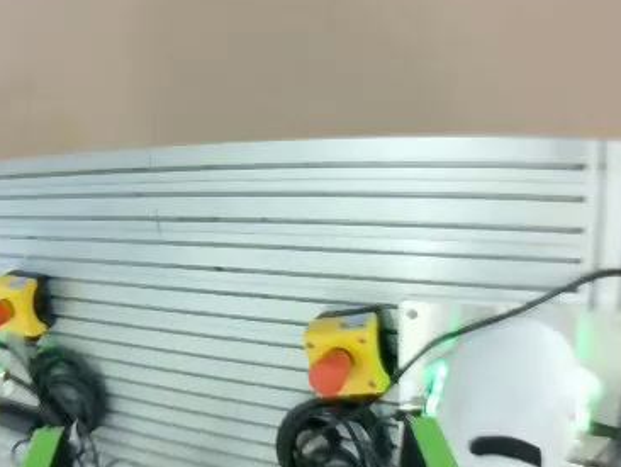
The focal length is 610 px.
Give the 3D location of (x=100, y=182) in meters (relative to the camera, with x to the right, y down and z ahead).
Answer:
(-0.259, -0.065, 0.739)

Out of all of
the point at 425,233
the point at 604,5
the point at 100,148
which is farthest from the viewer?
the point at 425,233

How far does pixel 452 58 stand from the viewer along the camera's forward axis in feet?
1.380

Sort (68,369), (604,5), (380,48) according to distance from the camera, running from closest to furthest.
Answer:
(604,5)
(380,48)
(68,369)

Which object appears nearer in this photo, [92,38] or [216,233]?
[92,38]

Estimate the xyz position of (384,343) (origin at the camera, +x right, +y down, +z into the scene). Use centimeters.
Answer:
(8.1, 11.8, 65.8)

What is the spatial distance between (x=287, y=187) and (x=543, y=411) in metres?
0.339

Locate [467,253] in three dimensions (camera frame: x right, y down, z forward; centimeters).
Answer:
(15.6, 1.9, 60.2)

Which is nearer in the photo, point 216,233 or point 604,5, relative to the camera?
point 604,5

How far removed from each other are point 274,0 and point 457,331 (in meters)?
0.348

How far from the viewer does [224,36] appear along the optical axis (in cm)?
47.3

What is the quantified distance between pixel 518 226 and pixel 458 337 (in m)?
0.128

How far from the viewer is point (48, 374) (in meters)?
0.860

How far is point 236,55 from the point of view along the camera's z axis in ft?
1.562

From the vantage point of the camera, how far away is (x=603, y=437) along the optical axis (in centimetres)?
56.1

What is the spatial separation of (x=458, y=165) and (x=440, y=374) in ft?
0.666

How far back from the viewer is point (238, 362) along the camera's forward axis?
748mm

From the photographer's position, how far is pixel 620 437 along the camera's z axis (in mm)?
568

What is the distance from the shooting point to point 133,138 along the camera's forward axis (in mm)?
535

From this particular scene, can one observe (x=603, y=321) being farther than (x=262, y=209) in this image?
No

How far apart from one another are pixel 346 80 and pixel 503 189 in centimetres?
20.7

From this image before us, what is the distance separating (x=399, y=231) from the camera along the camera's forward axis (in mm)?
619

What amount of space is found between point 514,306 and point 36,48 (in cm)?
53.4
